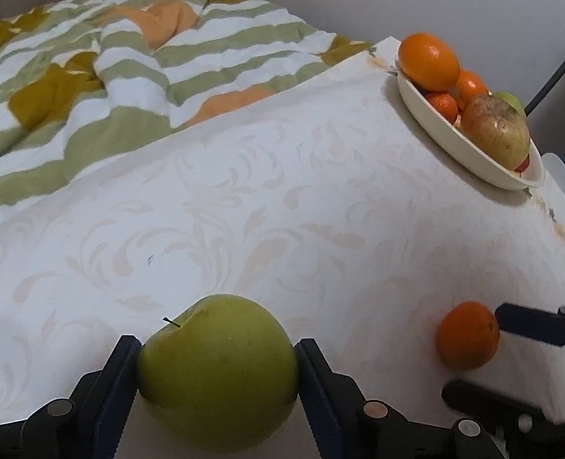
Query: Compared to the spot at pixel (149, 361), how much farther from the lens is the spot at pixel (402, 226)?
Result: 11.8 cm
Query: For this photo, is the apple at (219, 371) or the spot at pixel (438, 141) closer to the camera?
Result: the apple at (219, 371)
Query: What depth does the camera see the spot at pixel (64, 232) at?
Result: 14.4 cm
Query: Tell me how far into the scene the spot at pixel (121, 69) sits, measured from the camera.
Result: 41.8 cm
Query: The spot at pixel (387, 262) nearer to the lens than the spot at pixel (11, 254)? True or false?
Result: false
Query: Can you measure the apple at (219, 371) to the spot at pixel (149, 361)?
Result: 2.3 cm
